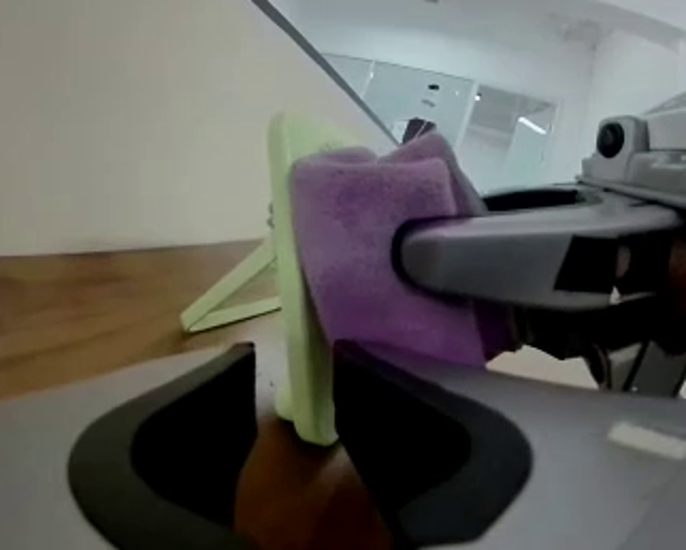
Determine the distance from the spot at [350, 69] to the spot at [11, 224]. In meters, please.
4.205 meters

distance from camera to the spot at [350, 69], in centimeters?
348.0 centimeters

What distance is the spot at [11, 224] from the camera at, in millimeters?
142 millimeters

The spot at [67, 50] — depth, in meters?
0.120 meters

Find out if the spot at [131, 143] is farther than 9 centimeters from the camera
Yes

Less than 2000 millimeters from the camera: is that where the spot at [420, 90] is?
No

